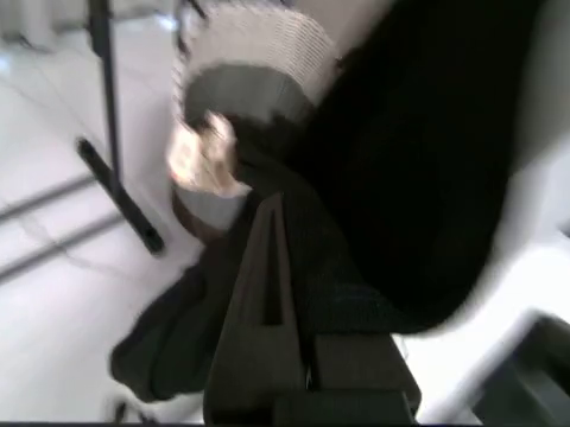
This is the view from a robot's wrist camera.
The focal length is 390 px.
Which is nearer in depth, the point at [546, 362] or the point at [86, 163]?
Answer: The point at [546, 362] sits closer.
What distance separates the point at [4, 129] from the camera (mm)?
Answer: Somewhere near 1005 millimetres.
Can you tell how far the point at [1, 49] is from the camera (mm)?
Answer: 1130 millimetres, roughly.
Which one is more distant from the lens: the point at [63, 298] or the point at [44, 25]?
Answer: The point at [44, 25] is the more distant one.
